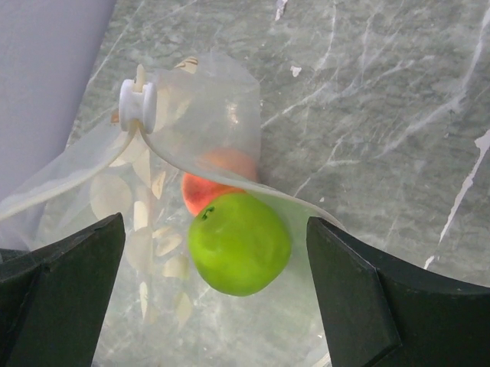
**Question:** To center the gripper on the green ball, go left or right?
**Answer:** right

**Question:** How far forward is the green ball, measured from the fingertips along where the gripper points, in cm? Digits only.
**Answer:** 3.6

